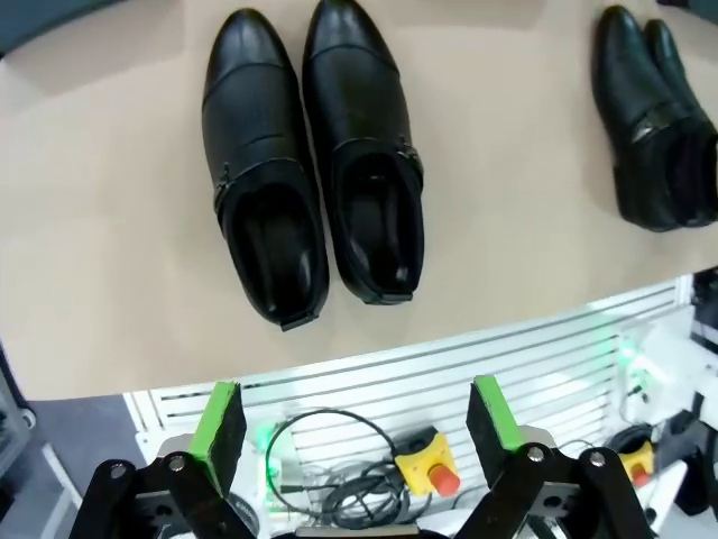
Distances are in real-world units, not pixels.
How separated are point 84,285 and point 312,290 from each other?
0.250 meters

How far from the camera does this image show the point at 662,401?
572mm

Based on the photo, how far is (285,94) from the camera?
0.954 feet

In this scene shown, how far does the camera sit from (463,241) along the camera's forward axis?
0.399 meters

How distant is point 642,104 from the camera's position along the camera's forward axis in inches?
13.20

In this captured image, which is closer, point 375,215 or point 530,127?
point 375,215

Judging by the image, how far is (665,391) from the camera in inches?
21.97

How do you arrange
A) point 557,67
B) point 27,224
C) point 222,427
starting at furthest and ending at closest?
point 557,67
point 27,224
point 222,427

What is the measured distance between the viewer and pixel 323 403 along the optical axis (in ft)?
1.872

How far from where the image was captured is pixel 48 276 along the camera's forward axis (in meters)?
0.338

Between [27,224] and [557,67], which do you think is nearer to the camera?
[27,224]

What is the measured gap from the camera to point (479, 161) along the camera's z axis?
1.259ft

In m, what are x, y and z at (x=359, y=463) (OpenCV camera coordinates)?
(0.002, 0.299, 0.604)

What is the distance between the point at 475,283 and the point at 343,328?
5.62 inches

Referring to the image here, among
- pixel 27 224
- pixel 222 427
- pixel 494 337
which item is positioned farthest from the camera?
pixel 494 337

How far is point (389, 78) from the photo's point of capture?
1.016ft

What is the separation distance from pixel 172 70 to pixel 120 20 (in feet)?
0.289

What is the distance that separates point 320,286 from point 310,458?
1.334 ft

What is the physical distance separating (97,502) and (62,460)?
6.177 ft

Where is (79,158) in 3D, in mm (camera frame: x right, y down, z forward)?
(-272, -114, 320)

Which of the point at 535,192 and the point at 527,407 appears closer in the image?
the point at 535,192

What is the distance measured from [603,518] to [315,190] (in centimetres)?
26.4

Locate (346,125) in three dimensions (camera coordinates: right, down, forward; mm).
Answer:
(-9, -107, 277)
